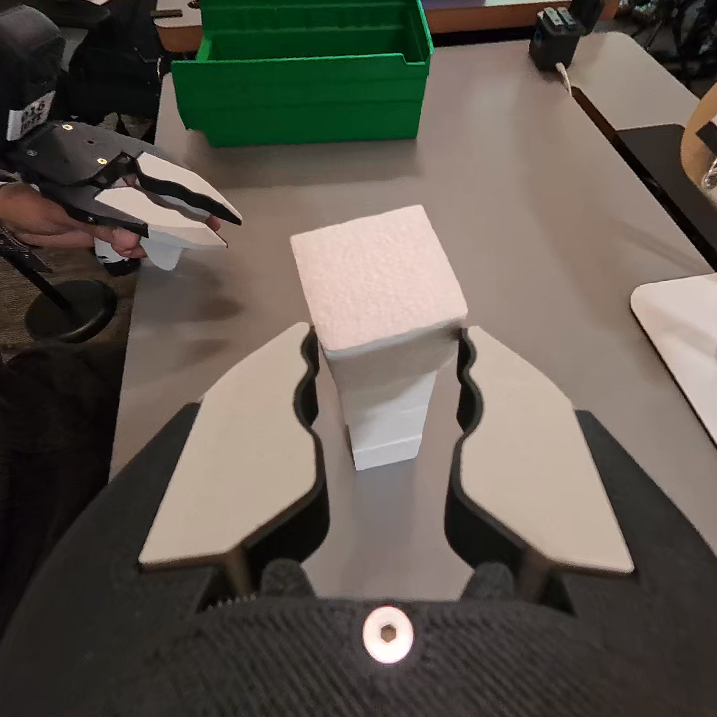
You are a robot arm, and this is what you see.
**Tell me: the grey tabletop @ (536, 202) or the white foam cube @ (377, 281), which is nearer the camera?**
The white foam cube

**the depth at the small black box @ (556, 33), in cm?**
About 55.5 centimetres

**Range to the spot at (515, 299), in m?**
About 0.388 metres

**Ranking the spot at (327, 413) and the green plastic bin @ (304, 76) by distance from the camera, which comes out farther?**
The green plastic bin @ (304, 76)

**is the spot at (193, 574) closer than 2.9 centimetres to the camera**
No

